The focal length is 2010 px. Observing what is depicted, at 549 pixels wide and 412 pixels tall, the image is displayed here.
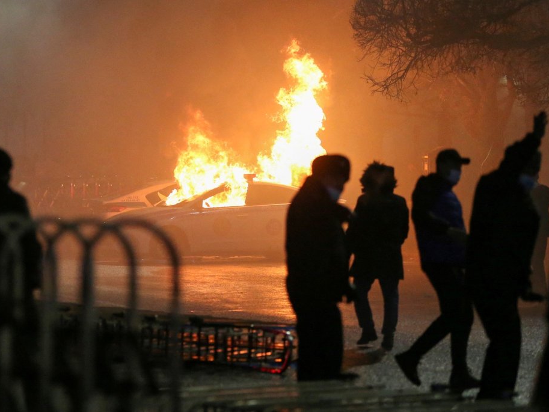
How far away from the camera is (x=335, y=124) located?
64632 millimetres

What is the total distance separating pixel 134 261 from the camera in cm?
726

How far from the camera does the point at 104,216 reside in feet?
134

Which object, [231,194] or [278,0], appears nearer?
[231,194]

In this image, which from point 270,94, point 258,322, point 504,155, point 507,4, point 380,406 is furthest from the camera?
point 270,94

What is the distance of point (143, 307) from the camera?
23963 mm

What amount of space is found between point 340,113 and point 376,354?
154 ft

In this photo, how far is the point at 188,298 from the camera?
84.2 ft

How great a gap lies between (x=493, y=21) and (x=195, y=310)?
11868 mm

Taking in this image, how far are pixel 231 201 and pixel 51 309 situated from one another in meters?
30.3

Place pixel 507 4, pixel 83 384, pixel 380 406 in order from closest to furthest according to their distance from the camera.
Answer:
pixel 83 384, pixel 380 406, pixel 507 4

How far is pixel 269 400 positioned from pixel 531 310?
1464cm

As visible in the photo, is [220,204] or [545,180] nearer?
[220,204]

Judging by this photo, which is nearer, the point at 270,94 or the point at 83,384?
the point at 83,384

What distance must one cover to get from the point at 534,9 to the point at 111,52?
1442 inches

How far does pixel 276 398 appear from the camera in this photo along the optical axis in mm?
8680

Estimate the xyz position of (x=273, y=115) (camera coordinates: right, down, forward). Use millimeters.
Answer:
(-36, -2707, 60188)

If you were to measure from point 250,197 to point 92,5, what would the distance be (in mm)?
33720

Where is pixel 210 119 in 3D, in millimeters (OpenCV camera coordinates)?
(-2065, -2760, 64368)

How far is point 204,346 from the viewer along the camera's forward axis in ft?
50.1

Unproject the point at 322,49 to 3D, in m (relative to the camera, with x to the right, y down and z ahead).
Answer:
(1.46, -4.74, 60.76)

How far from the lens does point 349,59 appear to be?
60.2 meters

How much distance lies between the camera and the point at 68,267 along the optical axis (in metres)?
35.0
